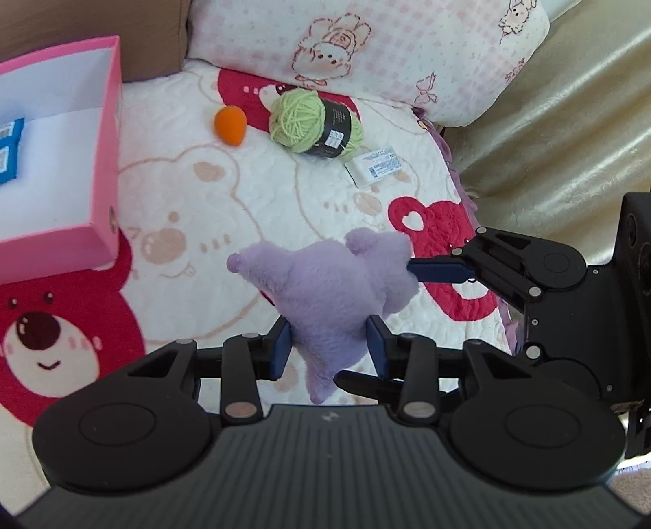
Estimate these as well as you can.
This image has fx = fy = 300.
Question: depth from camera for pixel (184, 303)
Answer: 267 millimetres

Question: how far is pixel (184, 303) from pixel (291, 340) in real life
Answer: 176 millimetres

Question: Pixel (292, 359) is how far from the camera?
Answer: 290 millimetres

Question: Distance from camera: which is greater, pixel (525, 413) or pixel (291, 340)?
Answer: pixel (291, 340)

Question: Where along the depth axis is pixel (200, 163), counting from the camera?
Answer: 314 millimetres

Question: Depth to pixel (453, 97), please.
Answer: 515 millimetres

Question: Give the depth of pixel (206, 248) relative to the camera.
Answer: 294 millimetres

